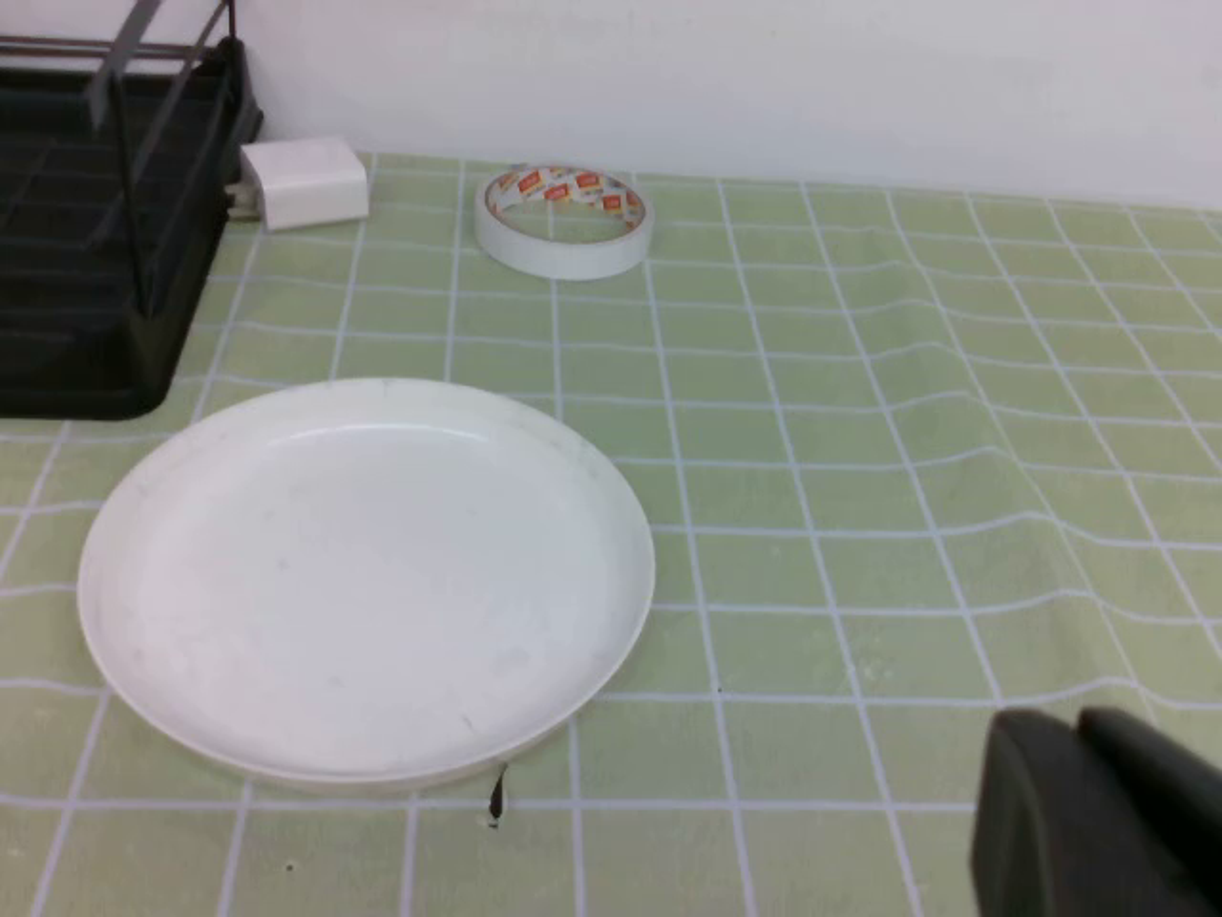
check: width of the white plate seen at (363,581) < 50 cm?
yes
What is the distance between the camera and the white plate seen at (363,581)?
42.0 cm
